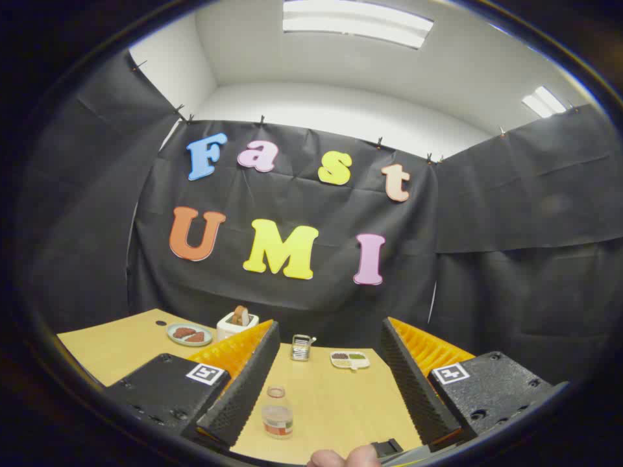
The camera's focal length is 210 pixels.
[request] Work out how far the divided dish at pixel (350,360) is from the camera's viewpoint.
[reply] about 0.692 meters
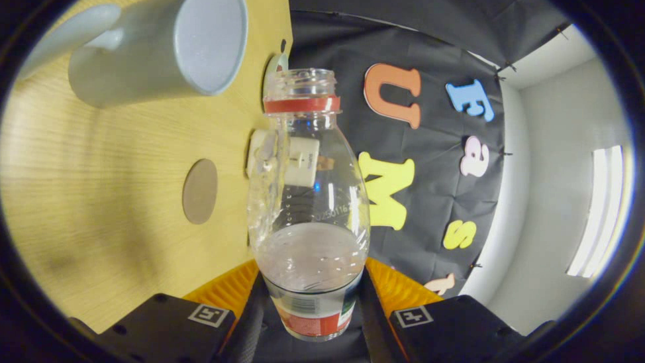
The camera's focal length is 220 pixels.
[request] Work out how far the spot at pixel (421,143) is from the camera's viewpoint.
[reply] about 0.916 meters
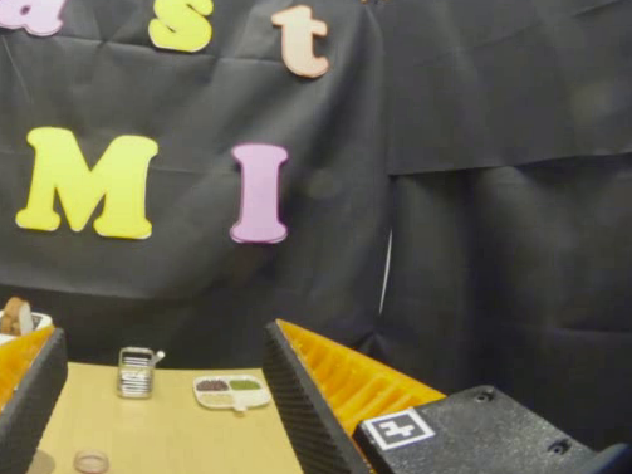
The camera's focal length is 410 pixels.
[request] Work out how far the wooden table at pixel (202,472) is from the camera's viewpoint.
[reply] about 0.526 meters
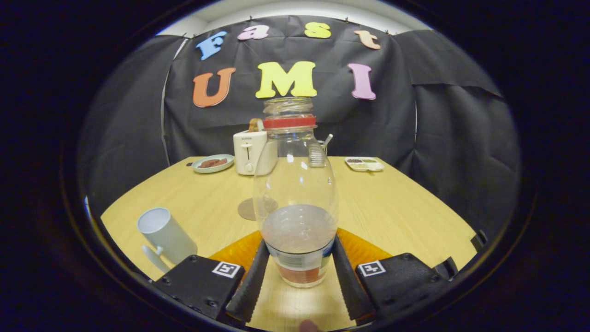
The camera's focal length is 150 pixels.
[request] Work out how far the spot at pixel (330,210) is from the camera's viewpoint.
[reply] about 0.096 meters
